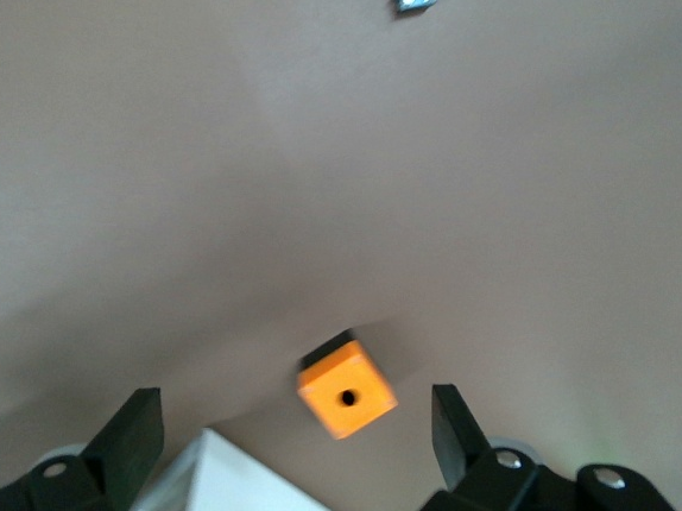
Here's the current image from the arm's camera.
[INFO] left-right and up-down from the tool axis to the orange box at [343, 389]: Right by 3.1 cm; down by 14.7 cm
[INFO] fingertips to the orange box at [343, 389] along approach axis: 30.6 cm
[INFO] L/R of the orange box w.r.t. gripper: Right
